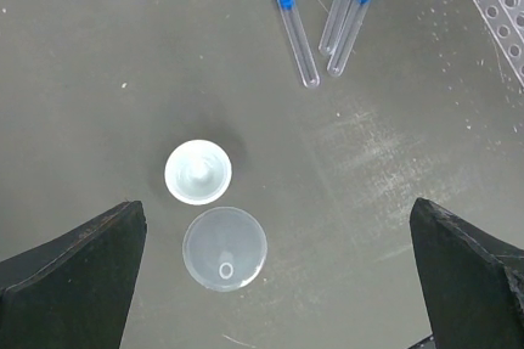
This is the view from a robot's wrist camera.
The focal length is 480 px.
Question: Planning a pinch grasp: is the small white round cup @ [197, 174] narrower than the 60 millimetres finger gap?
A. No
B. Yes
Answer: B.

Question: Depth of the small white round cup @ [197, 174] from the viewer?
A. 226 millimetres
B. 340 millimetres
Answer: B.

